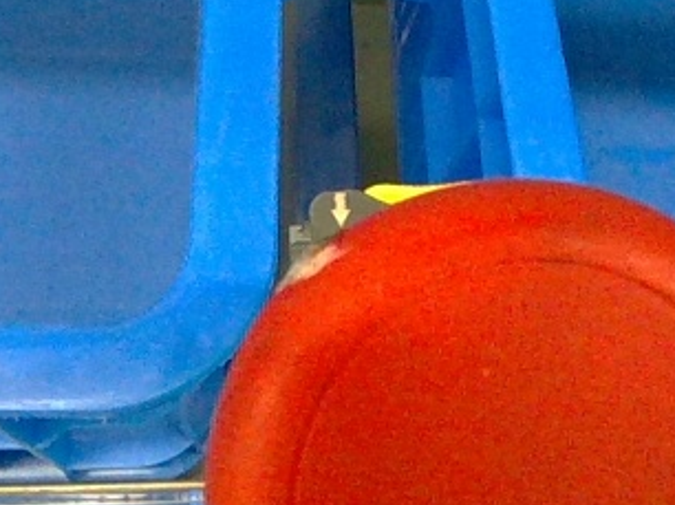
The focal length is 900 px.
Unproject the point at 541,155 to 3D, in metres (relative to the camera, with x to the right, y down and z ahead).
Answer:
(0.038, -0.018, 0.166)

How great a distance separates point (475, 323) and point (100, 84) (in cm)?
29.4

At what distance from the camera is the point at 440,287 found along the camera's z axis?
0.06 metres

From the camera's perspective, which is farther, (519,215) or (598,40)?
(598,40)

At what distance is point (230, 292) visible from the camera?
0.15 meters

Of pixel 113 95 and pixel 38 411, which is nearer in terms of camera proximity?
pixel 38 411

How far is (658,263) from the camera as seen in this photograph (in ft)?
0.20

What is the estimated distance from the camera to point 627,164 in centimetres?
35.9

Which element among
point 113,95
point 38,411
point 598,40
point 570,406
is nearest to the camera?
point 570,406

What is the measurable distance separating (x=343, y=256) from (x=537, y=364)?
1.6cm

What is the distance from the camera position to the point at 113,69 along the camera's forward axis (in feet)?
1.10

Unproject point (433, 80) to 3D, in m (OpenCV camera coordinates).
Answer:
(0.028, -0.049, 0.257)

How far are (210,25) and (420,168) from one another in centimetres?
11.3

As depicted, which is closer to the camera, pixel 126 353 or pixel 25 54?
pixel 126 353

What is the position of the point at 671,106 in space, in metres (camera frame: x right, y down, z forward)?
(0.141, -0.061, 0.374)

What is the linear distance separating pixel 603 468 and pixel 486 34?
132 mm

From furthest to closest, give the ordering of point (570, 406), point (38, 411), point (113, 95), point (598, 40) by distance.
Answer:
point (598, 40) → point (113, 95) → point (38, 411) → point (570, 406)

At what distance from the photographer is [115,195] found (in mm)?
316

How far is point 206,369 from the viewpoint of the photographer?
14.3 cm

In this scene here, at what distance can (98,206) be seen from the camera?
31.4cm

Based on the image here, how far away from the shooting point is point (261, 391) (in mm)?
63

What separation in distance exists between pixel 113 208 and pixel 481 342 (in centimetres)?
26.7
